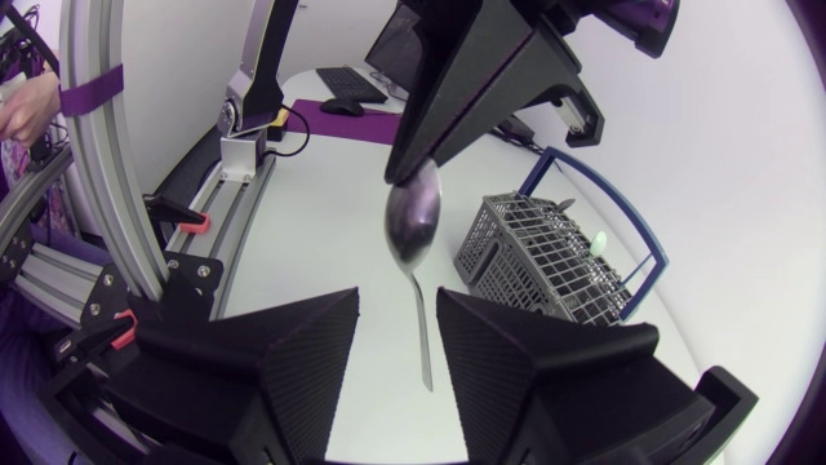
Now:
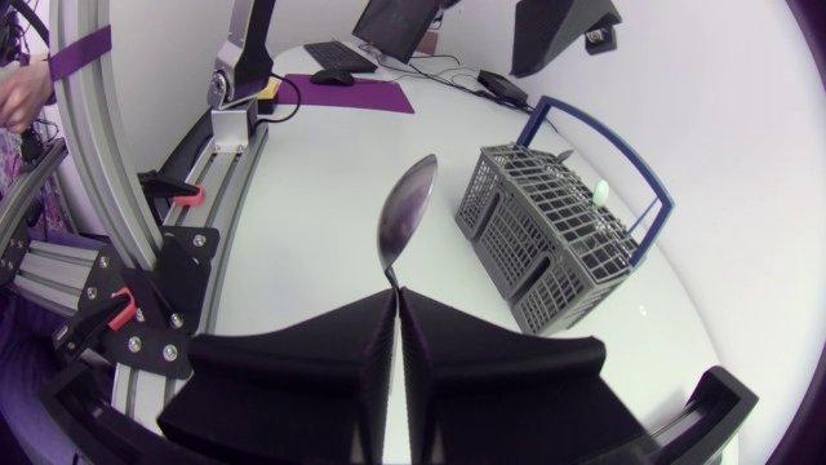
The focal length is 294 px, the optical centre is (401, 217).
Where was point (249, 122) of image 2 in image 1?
[258, 152]
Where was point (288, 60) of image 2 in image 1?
[299, 84]
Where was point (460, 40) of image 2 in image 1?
hidden
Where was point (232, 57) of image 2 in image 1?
[243, 87]
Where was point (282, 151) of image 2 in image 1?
[288, 183]
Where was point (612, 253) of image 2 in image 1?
[604, 307]
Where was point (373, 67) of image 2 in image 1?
[383, 98]
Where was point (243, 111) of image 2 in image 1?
[252, 141]
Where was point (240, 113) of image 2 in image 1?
[249, 142]
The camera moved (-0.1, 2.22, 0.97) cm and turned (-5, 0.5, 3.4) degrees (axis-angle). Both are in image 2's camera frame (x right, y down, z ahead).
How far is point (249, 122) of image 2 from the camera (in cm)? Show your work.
In image 1: (258, 152)
Lens distortion: too large to triangulate
Estimated depth ≈ 37.8 cm
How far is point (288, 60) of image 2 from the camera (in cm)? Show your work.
In image 1: (299, 84)
Lens distortion: too large to triangulate
Estimated depth ≈ 89.8 cm
